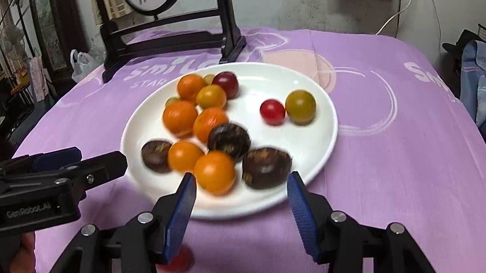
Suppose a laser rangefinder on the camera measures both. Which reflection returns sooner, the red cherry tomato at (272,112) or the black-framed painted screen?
The red cherry tomato.
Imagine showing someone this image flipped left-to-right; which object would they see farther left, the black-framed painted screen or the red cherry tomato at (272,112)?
The red cherry tomato.
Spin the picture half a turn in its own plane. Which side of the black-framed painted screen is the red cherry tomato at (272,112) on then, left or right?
Left.
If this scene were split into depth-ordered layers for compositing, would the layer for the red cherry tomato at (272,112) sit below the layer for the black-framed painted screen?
No.
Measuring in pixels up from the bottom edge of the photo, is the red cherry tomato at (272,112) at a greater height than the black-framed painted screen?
No.
